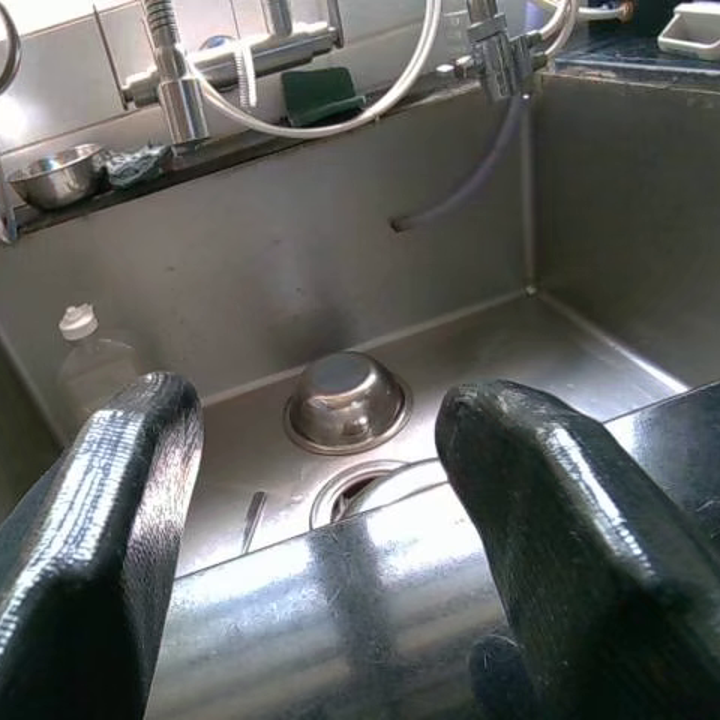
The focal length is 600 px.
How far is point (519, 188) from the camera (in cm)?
58.5
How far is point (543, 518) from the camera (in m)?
0.069
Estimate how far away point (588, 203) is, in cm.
51.0
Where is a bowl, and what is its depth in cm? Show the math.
Position in the image: (63, 179)
Edges: (19, 194), (100, 166)
Size in the image = √((100 - 19)² + (194 - 166)²) = 86 px
Actual size ≈ 7.1 cm
Depth = focal length × actual size / size in the image = 600 × 7.1 / 86 = 49.5 cm
